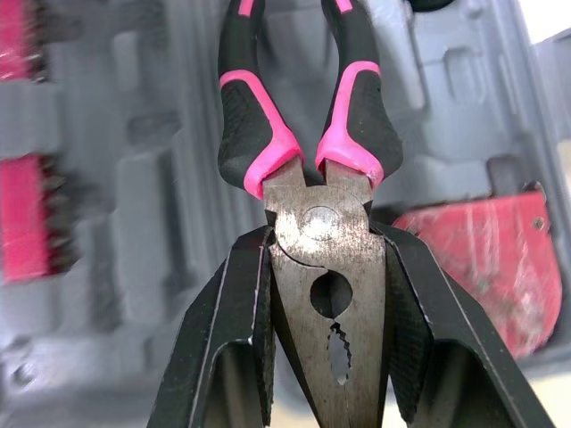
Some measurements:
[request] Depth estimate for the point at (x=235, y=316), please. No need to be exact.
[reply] Roughly 6 centimetres from the viewpoint.
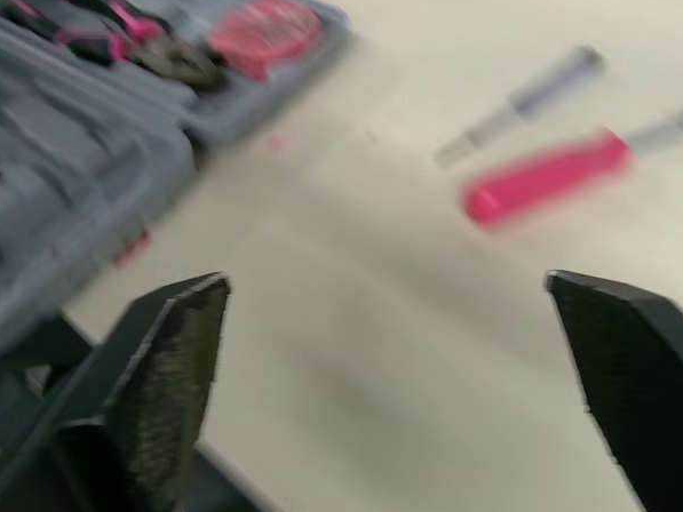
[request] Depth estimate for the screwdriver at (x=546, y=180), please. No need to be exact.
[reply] Roughly 20 centimetres from the viewpoint.
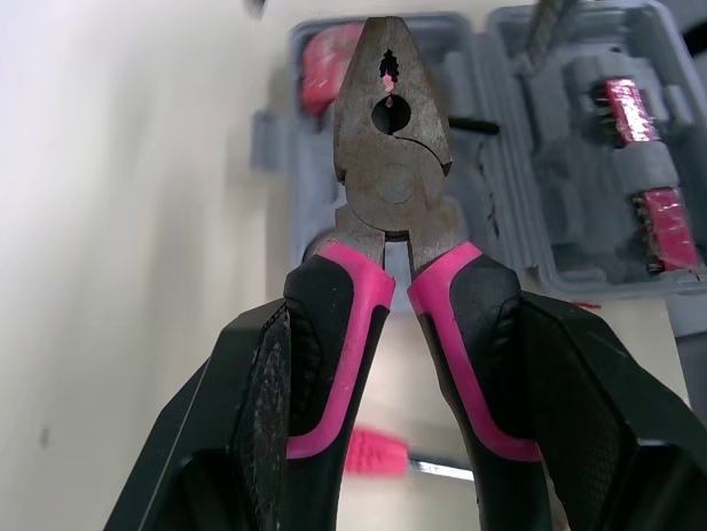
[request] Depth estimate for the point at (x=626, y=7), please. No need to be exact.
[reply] Roughly 28 centimetres from the viewpoint.
